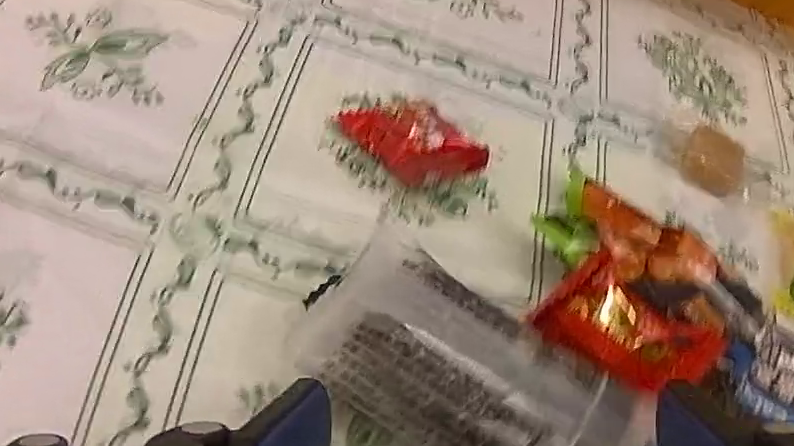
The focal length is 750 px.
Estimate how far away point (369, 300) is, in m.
0.170
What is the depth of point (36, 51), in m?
0.184
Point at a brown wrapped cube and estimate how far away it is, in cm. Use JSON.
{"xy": [709, 157], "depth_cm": 25.0}
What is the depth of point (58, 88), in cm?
18.2
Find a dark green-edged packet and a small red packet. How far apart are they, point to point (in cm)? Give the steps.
Dark green-edged packet: pixel (789, 370), depth: about 20.3 cm
Small red packet: pixel (409, 145), depth: about 19.8 cm
Gap in the image plane: about 12.6 cm
Depth gap = 20.3 - 19.8 = 0.5 cm
Distance = sqrt(gap in the image plane^2 + depth gap^2) = sqrt(12.6^2 + 0.5^2) = 12.6 cm
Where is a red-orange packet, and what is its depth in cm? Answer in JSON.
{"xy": [619, 325], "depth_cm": 18.6}
